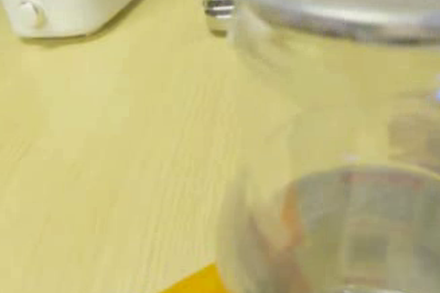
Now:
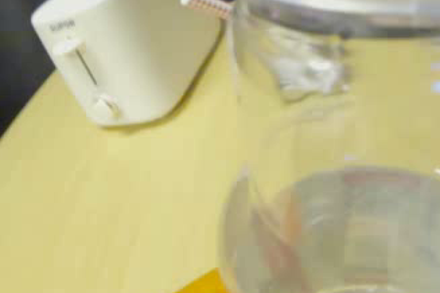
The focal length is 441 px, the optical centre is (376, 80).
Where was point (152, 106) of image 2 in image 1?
[82, 18]
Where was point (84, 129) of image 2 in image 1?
[3, 40]
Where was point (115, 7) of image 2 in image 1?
out of view
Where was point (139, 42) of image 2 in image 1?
out of view
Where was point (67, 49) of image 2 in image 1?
out of view
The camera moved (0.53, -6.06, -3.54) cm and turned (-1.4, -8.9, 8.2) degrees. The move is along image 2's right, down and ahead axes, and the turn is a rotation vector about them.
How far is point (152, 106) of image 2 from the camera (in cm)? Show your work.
In image 1: (82, 18)
Lens distortion: too large to triangulate
Depth ≈ 39.2 cm
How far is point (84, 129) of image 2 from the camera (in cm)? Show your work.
In image 1: (3, 40)
Lens distortion: too large to triangulate
Depth ≈ 42.0 cm
